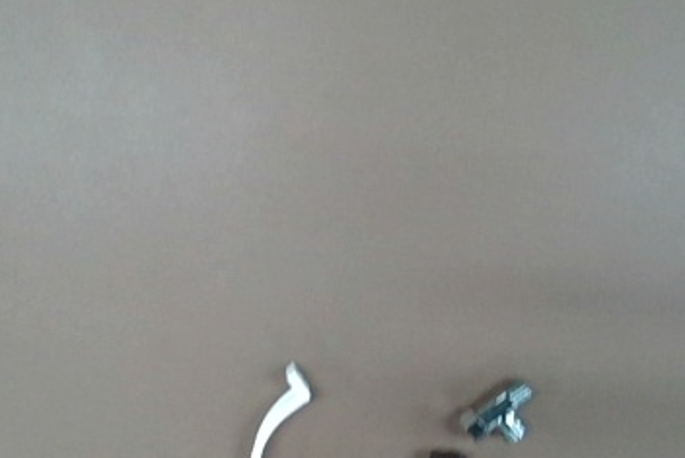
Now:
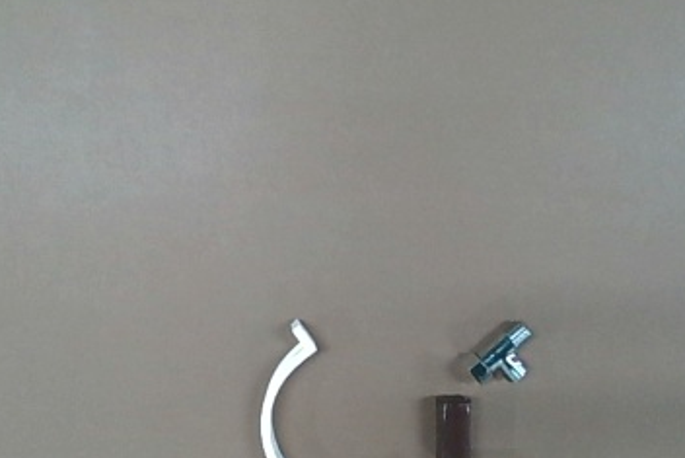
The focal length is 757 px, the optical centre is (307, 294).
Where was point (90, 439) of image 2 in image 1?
out of view
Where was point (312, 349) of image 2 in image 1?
[306, 396]
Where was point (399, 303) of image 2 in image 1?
[399, 353]
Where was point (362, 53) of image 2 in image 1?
[376, 94]
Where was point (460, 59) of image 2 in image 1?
[476, 106]
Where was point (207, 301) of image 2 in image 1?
[200, 339]
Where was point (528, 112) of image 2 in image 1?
[543, 164]
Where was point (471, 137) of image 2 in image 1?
[484, 187]
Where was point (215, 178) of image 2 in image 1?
[215, 213]
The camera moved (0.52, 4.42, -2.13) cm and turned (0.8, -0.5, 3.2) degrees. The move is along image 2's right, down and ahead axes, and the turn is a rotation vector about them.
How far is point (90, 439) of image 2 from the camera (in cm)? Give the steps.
Match in image 1: out of view, so can't triangulate
Depth ≈ 65.6 cm
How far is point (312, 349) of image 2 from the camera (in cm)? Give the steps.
Match in image 1: (306, 396)
Lens distortion: small
With the camera's turn undone = (306, 396) rotated by (-0.8, 0.5, -3.2) degrees = (319, 406)
Disparity in y = 406 - 349 = 57 px
Pixels from centre = 406 - 294 = 112 px
Depth = (focal length * move down - pixels from centre * move ahead) / disparity = (757 * 4.42 - 112 * (-2.13)) / 57 = (3345.94 - (-238.56)) / 57 = 3584.5 / 57 = 62.9 cm
